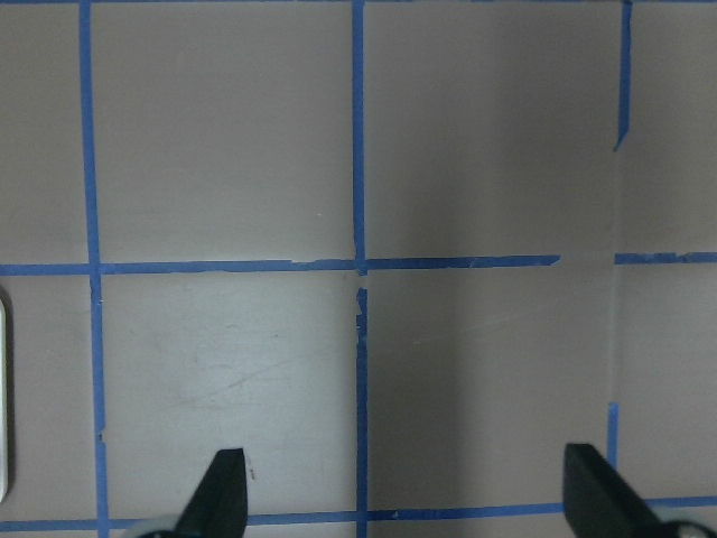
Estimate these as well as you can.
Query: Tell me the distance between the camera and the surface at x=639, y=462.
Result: 50.0 cm
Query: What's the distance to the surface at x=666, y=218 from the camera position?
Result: 48.5 cm
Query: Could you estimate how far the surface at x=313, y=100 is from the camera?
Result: 46.6 cm
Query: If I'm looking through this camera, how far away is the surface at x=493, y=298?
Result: 48.4 cm
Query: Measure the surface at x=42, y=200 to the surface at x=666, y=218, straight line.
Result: 57.1 cm
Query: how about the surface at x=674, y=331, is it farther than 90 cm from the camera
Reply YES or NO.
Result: NO
